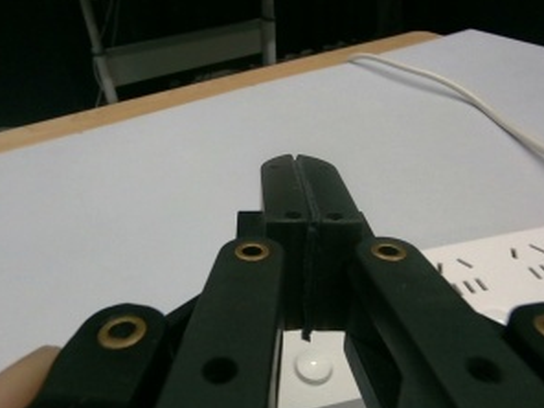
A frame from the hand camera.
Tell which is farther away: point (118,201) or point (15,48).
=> point (15,48)
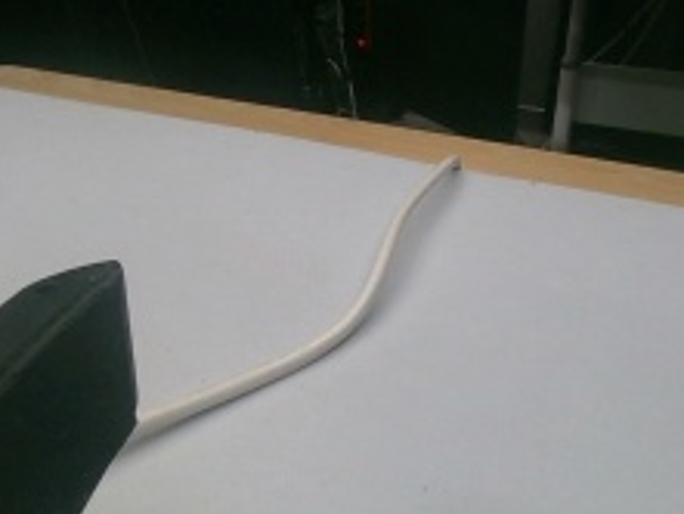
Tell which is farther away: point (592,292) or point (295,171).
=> point (295,171)
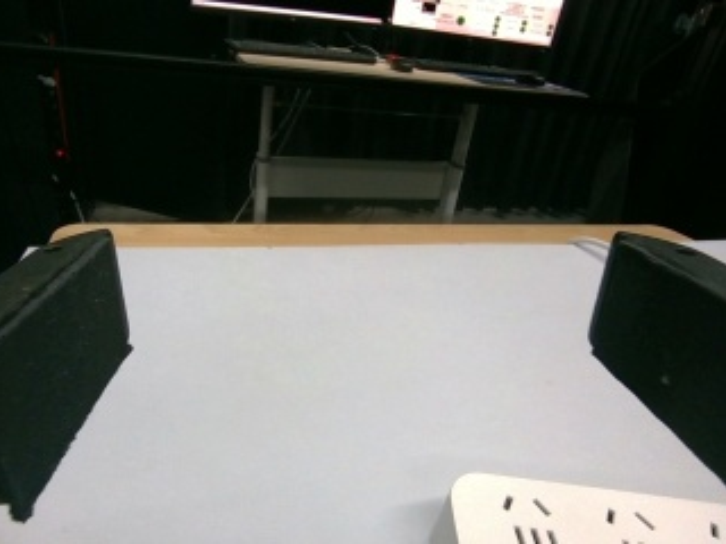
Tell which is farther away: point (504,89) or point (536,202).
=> point (536,202)
